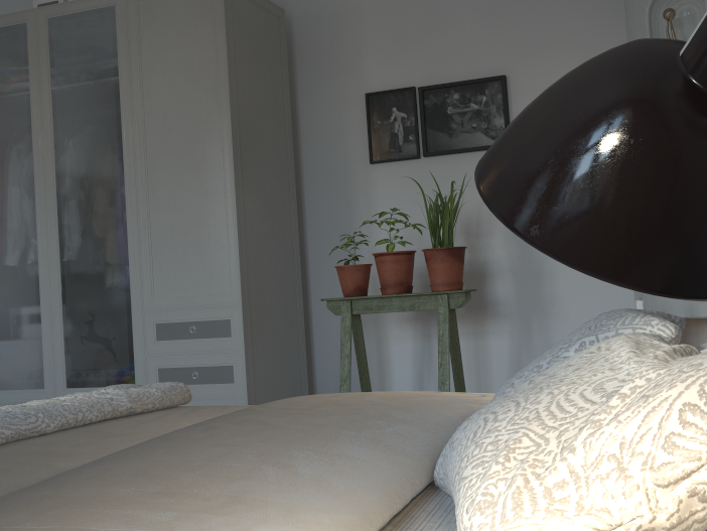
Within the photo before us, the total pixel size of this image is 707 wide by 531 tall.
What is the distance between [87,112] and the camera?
6.93 m

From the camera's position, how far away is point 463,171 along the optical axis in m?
4.13

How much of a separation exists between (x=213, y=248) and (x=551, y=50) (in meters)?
1.74

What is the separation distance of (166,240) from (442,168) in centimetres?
130

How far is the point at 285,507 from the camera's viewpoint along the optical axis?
97 cm

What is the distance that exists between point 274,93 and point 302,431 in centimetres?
305

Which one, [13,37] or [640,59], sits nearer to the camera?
[640,59]

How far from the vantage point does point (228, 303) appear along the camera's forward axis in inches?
147

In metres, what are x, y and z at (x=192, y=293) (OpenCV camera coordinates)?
(-0.68, 0.12, 3.79)

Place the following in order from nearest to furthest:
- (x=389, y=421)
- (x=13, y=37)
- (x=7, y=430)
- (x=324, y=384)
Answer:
(x=389, y=421) → (x=7, y=430) → (x=324, y=384) → (x=13, y=37)

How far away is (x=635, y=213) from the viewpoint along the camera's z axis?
37 cm

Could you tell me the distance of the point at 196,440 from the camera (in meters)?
1.28

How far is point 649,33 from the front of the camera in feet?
10.6

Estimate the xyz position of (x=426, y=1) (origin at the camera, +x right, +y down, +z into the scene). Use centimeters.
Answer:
(35, -125, 419)

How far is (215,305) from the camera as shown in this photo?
3741 millimetres

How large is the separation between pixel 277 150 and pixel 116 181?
108 inches

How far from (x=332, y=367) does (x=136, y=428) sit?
2.54 m

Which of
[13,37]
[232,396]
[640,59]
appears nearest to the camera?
[640,59]

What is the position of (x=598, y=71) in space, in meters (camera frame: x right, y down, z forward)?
(0.11, -0.09, 0.39)

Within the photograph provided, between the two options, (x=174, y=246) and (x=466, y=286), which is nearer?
(x=174, y=246)

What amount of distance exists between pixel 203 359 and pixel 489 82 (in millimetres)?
1781

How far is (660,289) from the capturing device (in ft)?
1.25

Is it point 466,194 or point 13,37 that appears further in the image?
point 13,37
